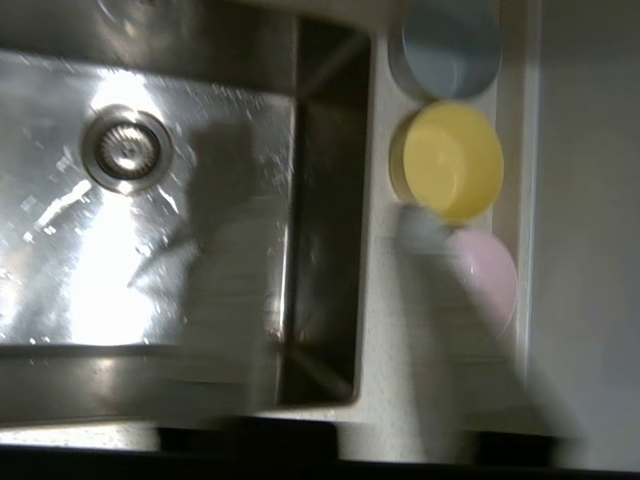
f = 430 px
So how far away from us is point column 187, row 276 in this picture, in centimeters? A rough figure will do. 61cm
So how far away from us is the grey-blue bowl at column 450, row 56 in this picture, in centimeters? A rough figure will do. 52cm
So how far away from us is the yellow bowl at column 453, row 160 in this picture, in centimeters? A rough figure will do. 50cm
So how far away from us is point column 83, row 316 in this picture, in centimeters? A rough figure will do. 55cm
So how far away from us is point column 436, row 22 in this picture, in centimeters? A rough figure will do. 51cm
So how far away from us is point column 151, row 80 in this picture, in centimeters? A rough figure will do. 60cm
